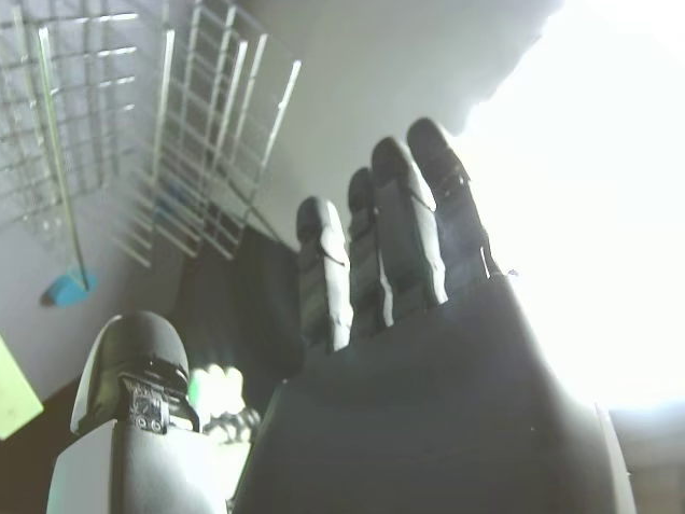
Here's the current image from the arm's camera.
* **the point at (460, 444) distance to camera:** 6 cm
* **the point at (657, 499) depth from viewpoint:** 132 cm
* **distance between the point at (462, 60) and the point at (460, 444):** 35 cm
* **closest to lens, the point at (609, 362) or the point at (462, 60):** the point at (462, 60)
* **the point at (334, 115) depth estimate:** 40 cm
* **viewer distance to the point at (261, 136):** 45 cm
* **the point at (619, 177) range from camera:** 34 cm
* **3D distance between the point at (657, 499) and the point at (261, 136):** 204 cm
